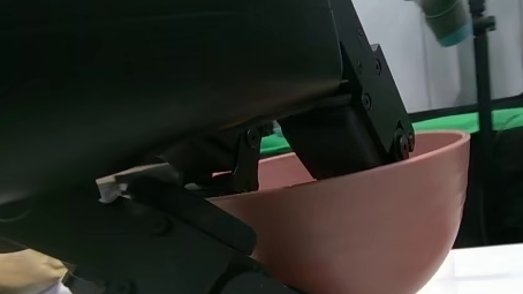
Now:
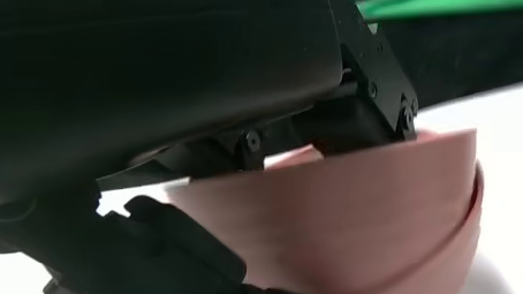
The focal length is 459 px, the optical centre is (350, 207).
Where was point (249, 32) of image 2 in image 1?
on the gripper
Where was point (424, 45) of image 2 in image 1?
out of view
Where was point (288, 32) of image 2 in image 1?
on the gripper
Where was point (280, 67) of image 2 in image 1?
on the gripper
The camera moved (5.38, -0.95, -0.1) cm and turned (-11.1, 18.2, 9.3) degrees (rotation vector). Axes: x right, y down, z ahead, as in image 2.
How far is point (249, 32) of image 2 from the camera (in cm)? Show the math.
In image 1: it moves with the camera, so can't triangulate
Depth ≈ 7.5 cm
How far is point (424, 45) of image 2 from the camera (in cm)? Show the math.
In image 1: out of view, so can't triangulate
Depth ≈ 82.0 cm
